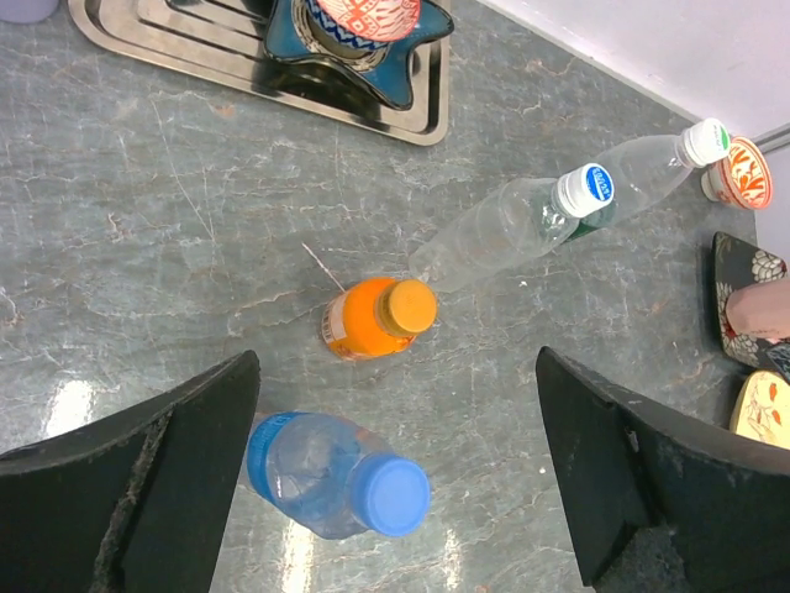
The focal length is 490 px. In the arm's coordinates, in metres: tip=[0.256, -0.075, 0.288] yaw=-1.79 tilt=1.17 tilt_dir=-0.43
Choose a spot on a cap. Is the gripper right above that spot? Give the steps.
Cap: at (390, 487)
Going straight down, the gripper lands at: (242, 394)
Error right in the picture: about 0.027 m
Error up in the picture: about -0.046 m
Picture right, in the arm's axes = (cos(yaw), sin(yaw)) = (cos(-1.79), sin(-1.79)) = (-0.217, -0.976)
Picture up, in the arm's axes = (-sin(yaw), cos(yaw)) = (0.976, -0.217)
Move = error right * picture right + error up * picture up = 0.027 * (-0.217, -0.976) + (-0.046) * (0.976, -0.217) = (-0.051, -0.016) m
New position = tip + move = (0.256, -0.075) + (-0.051, -0.016) = (0.205, -0.091) m
Length of the move = sqrt((-0.051)^2 + (-0.016)^2) = 0.053 m
Lined up (within 0.02 m)? 0.053 >= 0.02, so no
